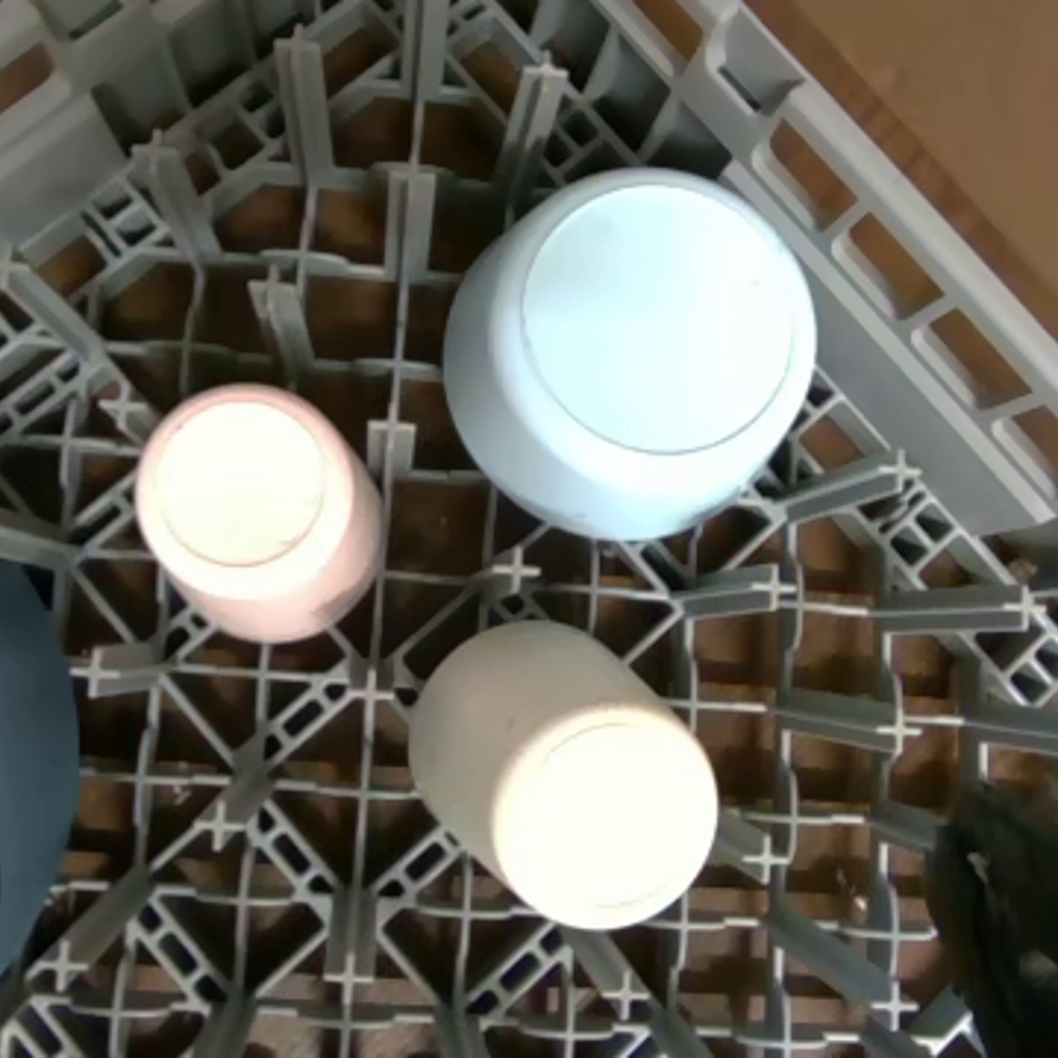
If the robot grabbed at the view's centre and missed the pink cup at (257, 495), which way should the next attempt move, right or left?
(A) right
(B) left
B

Suppose the white cup at (556, 762) is centered in the frame; which way should the camera turn to center the pink cup at (257, 495) instead, right or left?
(A) right
(B) left
B

